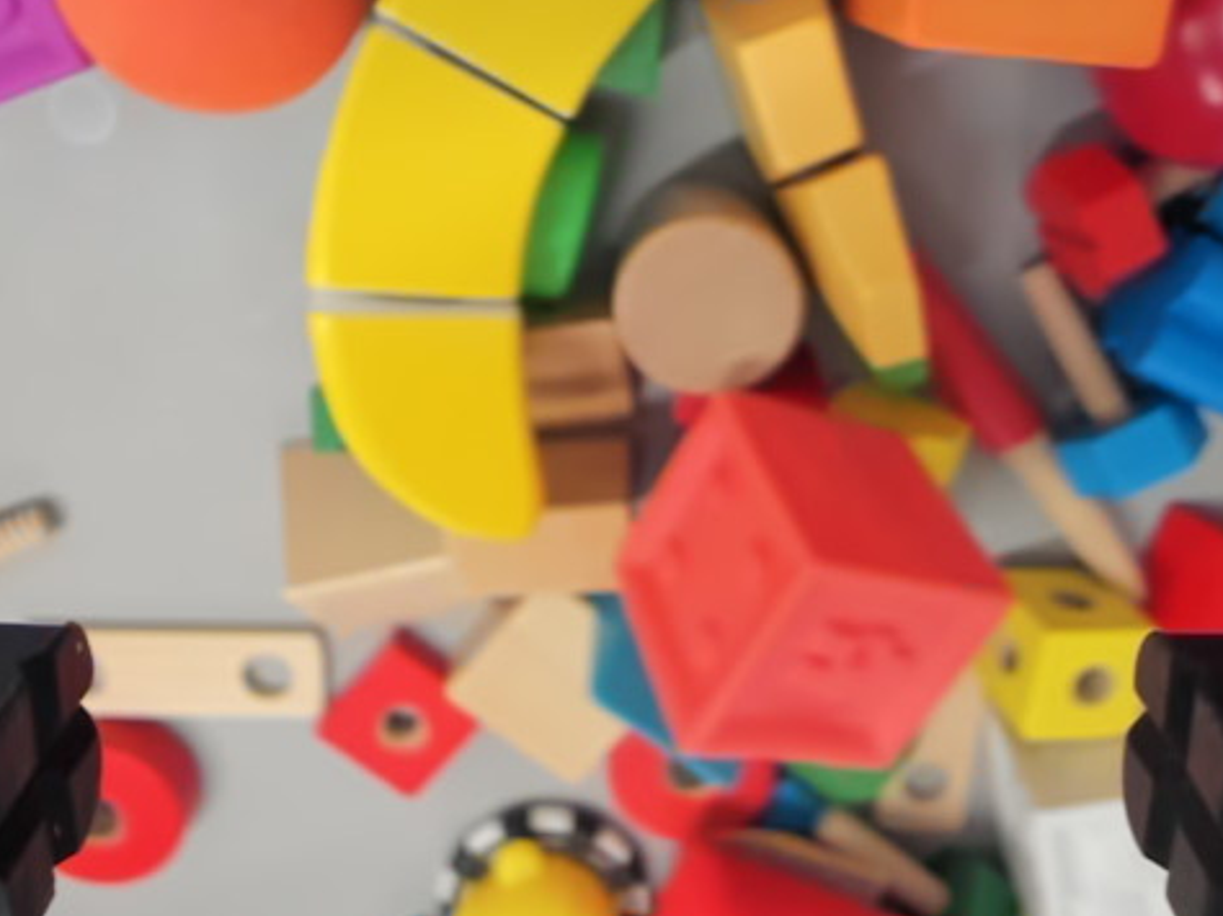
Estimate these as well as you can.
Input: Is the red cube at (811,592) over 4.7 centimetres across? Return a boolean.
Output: True
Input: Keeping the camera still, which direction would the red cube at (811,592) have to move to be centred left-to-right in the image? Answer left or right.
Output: Left.
